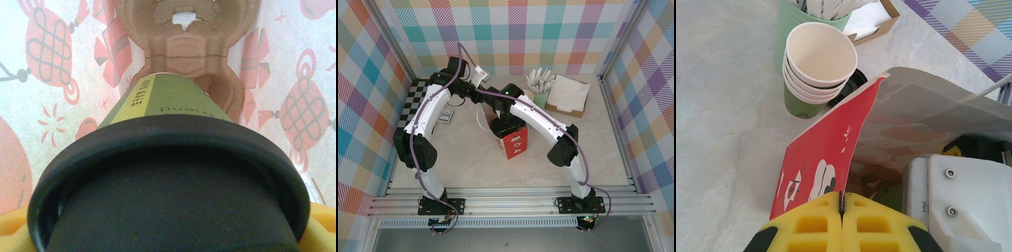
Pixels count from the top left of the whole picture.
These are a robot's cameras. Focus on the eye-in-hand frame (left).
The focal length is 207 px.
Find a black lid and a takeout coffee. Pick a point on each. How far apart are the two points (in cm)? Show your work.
Black lid: at (168, 205), depth: about 4.5 cm
Takeout coffee: at (170, 107), depth: about 6.8 cm
Offset in the image plane: about 2.3 cm
Depth offset = 6.8 - 4.5 = 2.3 cm
Straight-line distance = sqrt(offset in the image plane^2 + depth offset^2) = sqrt(2.3^2 + 2.3^2) = 3.3 cm
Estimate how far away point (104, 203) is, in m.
0.048
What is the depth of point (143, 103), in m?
0.076
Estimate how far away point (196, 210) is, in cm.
4.5
